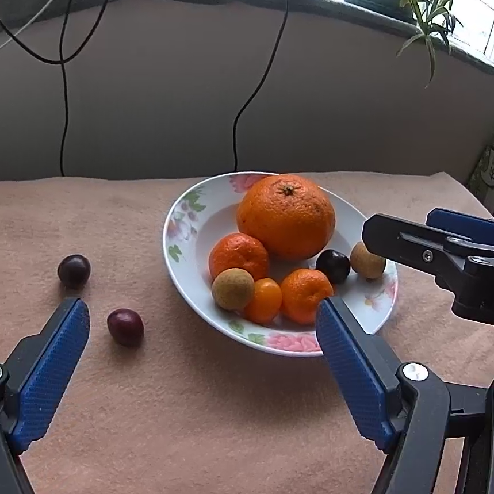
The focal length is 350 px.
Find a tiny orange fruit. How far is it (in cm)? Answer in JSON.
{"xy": [303, 287], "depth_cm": 21.3}
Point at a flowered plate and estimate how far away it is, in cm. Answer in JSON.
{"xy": [201, 217], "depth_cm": 27.5}
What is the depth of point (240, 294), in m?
0.201
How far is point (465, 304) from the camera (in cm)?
8.4
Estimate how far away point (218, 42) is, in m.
0.402
